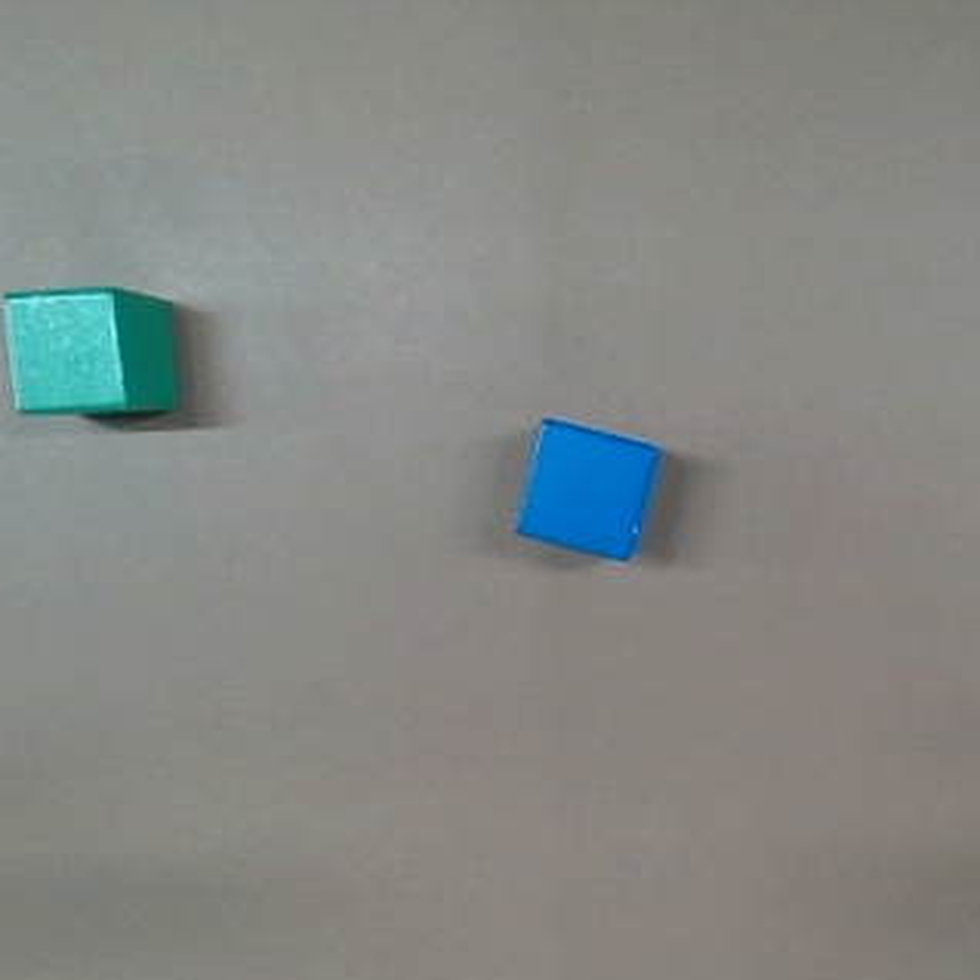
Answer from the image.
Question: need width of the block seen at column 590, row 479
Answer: 1.9in.

